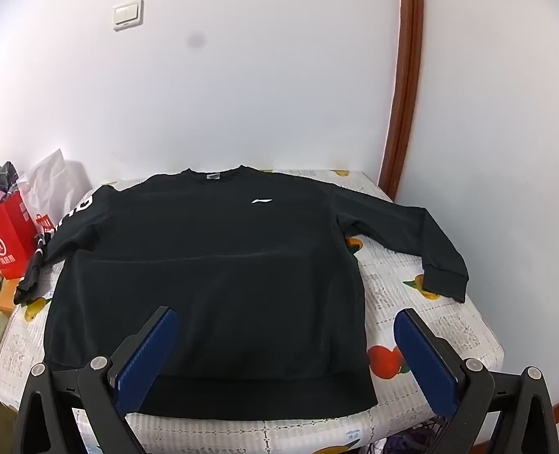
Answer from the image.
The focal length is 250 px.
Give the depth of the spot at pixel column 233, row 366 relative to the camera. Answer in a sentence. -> The spot at pixel column 233, row 366 appears at a camera distance of 27.0 cm.
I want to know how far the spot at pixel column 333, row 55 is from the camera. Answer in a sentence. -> The spot at pixel column 333, row 55 lies at roughly 57.3 cm from the camera.
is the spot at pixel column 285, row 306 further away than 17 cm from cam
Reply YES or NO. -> YES
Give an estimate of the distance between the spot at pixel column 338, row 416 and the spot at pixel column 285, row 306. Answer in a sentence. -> The straight-line distance between the spot at pixel column 338, row 416 and the spot at pixel column 285, row 306 is 16.3 cm.
